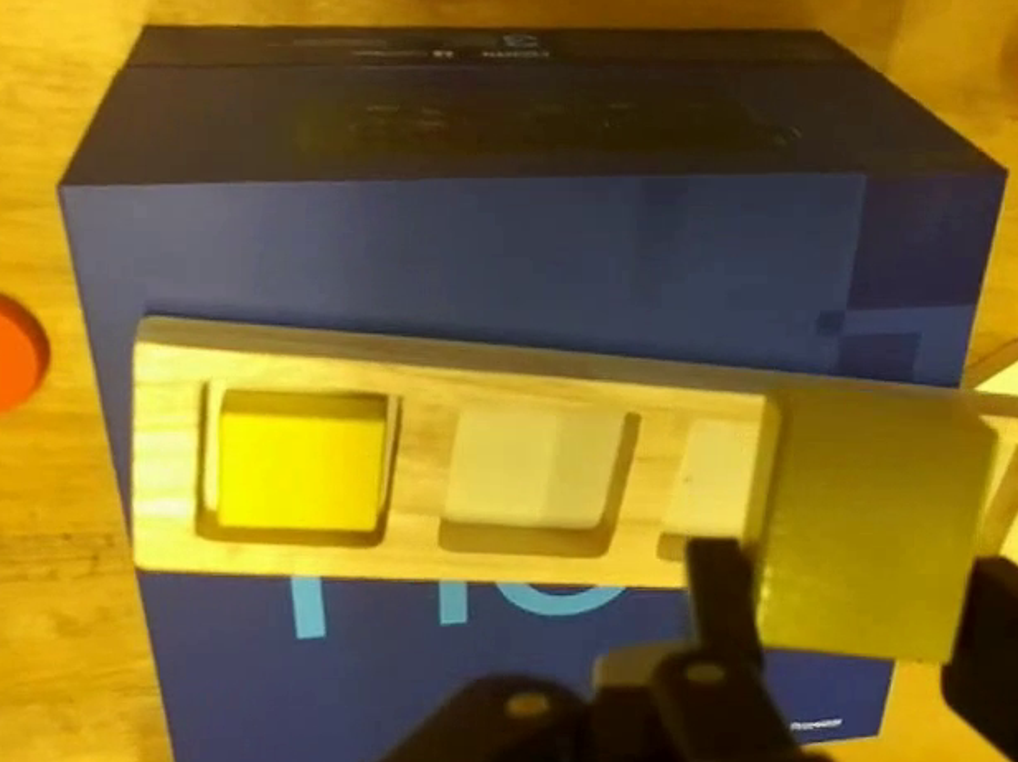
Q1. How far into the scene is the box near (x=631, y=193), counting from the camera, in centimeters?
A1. 24.5 centimeters.

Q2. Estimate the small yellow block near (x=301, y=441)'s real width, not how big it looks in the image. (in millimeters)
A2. 33 millimeters.

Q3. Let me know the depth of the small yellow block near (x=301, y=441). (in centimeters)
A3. 24.2 centimeters.

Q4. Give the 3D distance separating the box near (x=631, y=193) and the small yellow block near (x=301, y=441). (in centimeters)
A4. 8.3 centimeters.

